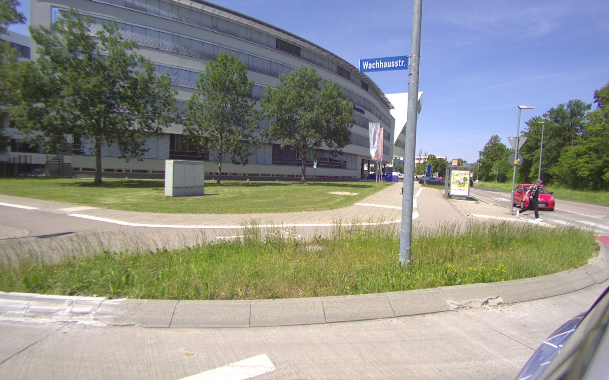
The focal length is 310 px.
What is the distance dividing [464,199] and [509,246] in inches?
638

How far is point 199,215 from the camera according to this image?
977 cm

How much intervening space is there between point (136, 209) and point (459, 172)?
20.7 m

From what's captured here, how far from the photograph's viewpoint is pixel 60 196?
1350cm

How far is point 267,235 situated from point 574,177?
69.0 m

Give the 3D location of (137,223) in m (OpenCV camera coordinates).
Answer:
(-4.29, 0.95, 8.32)

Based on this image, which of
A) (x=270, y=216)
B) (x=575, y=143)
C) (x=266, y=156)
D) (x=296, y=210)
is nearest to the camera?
(x=270, y=216)

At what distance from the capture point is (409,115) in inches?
187

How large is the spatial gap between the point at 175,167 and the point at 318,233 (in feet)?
30.3

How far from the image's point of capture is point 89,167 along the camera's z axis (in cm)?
3033

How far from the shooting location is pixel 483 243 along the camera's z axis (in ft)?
22.9

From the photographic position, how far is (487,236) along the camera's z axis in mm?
7565

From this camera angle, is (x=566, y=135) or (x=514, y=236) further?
(x=566, y=135)

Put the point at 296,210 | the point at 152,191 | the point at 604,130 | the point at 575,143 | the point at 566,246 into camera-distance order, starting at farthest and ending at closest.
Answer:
1. the point at 575,143
2. the point at 604,130
3. the point at 152,191
4. the point at 296,210
5. the point at 566,246

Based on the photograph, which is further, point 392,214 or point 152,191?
point 152,191

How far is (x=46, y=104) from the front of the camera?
18.5 m

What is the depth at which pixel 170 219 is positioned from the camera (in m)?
9.05

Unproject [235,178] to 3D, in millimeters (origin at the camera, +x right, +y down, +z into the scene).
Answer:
(-7750, -967, 37690)

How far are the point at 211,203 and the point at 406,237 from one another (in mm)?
7910

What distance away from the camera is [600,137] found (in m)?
44.7

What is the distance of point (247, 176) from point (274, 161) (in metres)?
4.39

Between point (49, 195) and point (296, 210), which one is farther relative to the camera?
point (49, 195)

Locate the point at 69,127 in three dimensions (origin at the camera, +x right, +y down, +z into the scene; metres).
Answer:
(-15.09, -3.68, 20.55)
